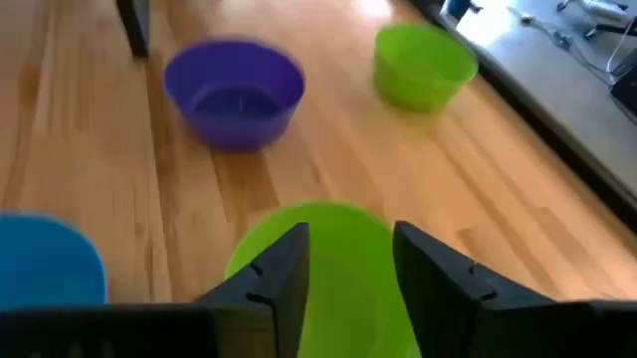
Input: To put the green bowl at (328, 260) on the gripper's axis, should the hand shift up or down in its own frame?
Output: In gripper coordinates, the vertical direction toward the green bowl at (328, 260) is down.
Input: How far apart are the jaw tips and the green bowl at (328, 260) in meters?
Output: From the fingertips, the distance to the green bowl at (328, 260) comes to 0.133 metres.
